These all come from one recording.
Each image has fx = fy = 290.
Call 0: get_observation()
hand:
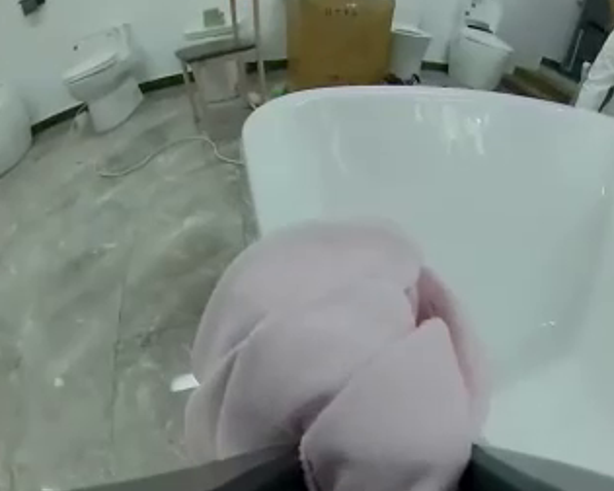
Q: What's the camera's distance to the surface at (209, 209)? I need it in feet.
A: 4.0
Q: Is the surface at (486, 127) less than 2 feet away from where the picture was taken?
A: Yes
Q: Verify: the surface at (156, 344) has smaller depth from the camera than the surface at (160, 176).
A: Yes
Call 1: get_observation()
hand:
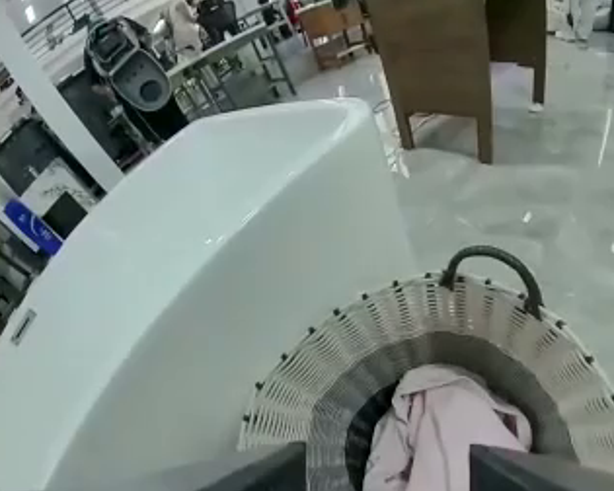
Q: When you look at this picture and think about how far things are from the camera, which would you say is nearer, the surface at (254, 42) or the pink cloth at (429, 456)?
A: pink cloth at (429, 456)
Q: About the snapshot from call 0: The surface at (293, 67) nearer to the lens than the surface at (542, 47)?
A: Yes
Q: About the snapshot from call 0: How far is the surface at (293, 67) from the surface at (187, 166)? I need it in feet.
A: 3.8
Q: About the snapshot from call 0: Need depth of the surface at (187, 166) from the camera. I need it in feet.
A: 4.8
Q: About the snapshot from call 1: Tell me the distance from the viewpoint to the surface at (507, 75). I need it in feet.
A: 5.5
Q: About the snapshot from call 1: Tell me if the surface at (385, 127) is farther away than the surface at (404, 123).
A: Yes
